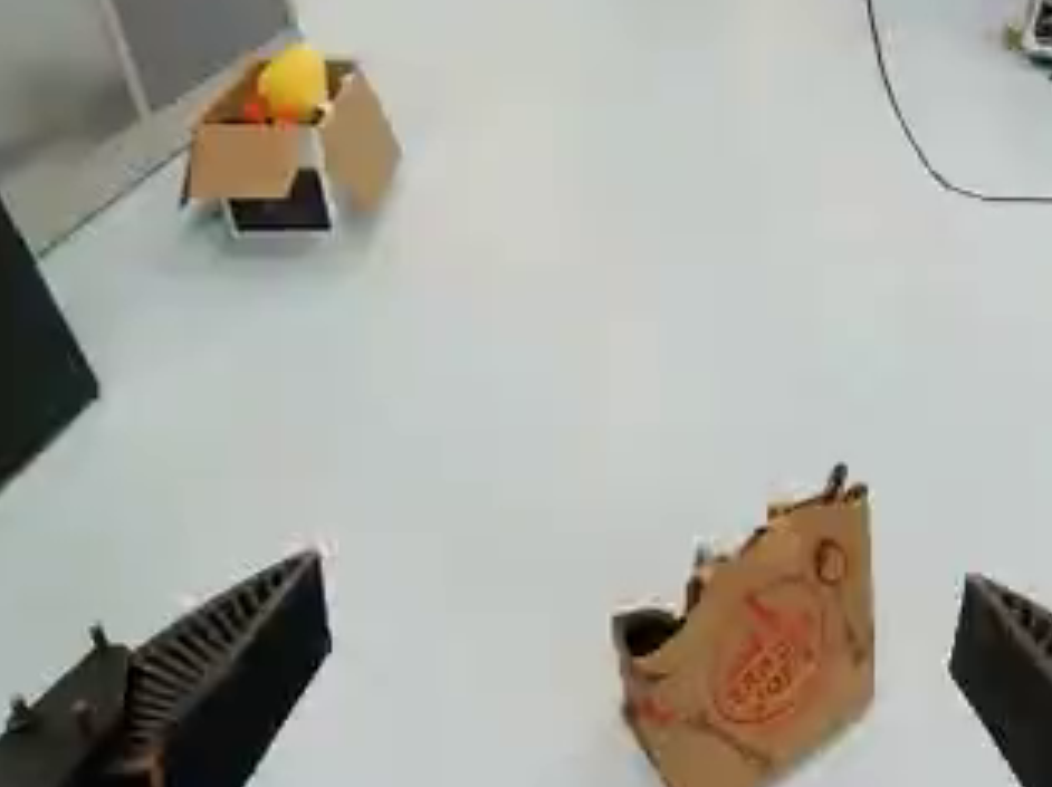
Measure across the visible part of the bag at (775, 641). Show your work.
True span ≈ 32.7 cm
Edge pixels: (637, 734), (868, 579)
Apparent span = √((868 - 637)² + (734 - 579)²) = 278 px
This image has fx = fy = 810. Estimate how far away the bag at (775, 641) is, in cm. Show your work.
Distance from the camera = focal length × true span / apparent span = 810 × 32.7 / 278 = 95.3 cm
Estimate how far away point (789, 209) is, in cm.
208.1
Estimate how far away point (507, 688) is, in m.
1.056
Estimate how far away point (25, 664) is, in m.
1.059
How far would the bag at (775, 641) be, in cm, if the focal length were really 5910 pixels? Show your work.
Distance from the camera = focal length × true span / apparent span = 5910 × 32.7 / 278 = 695.2 cm
